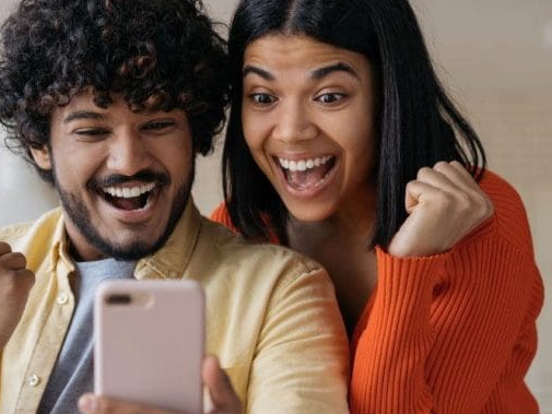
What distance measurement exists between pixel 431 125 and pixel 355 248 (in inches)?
9.6

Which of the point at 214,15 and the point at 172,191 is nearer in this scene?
the point at 172,191

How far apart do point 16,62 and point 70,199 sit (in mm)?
234

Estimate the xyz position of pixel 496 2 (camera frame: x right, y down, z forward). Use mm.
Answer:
(1161, -1076, 6039)

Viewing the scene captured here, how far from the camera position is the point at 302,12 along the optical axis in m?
1.66

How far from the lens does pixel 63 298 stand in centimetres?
162

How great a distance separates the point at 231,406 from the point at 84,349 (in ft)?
1.90

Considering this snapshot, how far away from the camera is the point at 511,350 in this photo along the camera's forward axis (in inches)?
67.9

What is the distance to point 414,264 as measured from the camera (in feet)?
5.00

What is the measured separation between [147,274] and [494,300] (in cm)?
51

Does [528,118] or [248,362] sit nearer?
[248,362]

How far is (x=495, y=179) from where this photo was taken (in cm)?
185

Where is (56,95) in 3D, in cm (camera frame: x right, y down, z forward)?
(-31, -16, 158)

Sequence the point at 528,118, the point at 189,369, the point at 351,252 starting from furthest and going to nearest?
the point at 528,118, the point at 351,252, the point at 189,369

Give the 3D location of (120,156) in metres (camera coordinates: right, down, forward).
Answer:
(-0.21, -0.07, 1.52)

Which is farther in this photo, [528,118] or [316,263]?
[528,118]

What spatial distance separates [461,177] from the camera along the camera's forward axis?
155 centimetres

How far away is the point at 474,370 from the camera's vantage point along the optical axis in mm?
1632

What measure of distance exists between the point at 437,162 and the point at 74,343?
0.59 metres

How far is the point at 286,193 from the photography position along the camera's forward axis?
1732 millimetres

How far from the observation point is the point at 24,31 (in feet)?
5.50

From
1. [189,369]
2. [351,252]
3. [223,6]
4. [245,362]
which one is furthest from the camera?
[223,6]

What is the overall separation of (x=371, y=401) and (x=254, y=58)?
1.76ft
